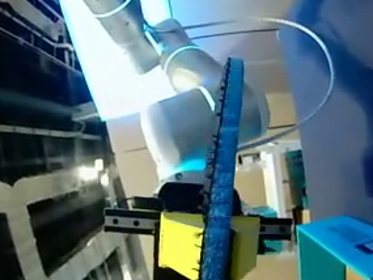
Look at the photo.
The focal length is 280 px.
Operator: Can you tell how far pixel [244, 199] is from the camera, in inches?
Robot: 92.5 in.
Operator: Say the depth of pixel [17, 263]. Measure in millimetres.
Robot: 3442 mm.
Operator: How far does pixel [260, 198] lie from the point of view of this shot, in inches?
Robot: 91.4 in.
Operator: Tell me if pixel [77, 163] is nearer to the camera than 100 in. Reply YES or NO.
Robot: NO.
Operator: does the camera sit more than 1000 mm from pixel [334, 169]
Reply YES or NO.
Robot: NO.
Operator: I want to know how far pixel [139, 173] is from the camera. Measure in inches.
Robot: 92.7 in.
